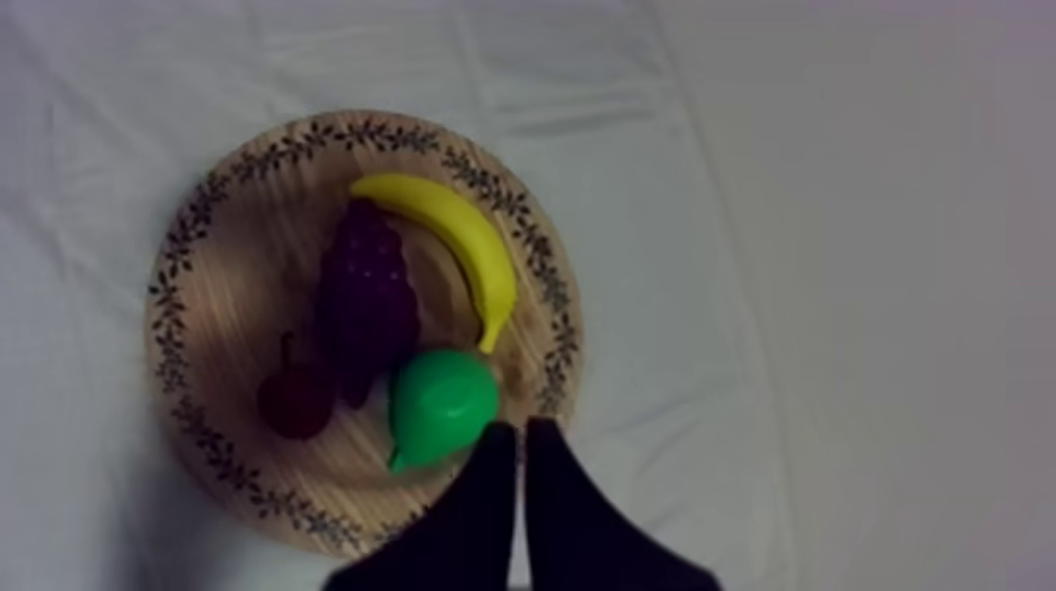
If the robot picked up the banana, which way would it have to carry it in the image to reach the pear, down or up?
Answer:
down
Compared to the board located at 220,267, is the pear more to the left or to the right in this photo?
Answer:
right
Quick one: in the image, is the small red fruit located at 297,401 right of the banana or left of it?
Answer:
left
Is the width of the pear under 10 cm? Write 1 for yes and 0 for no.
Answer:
1
